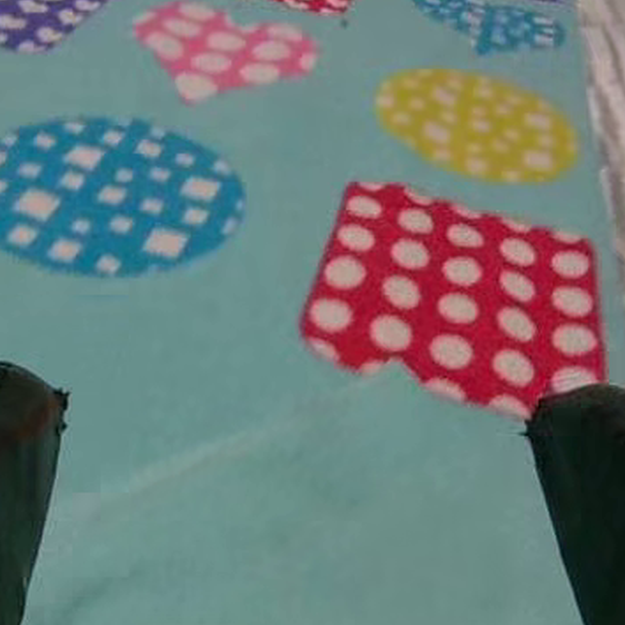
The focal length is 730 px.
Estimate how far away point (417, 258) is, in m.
0.352
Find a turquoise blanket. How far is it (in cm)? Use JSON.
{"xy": [271, 203], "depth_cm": 36.4}
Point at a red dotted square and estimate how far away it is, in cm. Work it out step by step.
Pixel: (475, 299)
Edge pixels: (321, 261), (602, 343)
Size in the image = √((602 - 321)² + (343 - 261)²) = 293 px
Actual size ≈ 13.4 cm
Depth = focal length × actual size / size in the image = 730 × 13.4 / 293 = 33.4 cm
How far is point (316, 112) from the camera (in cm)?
43.4
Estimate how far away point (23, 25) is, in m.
0.452
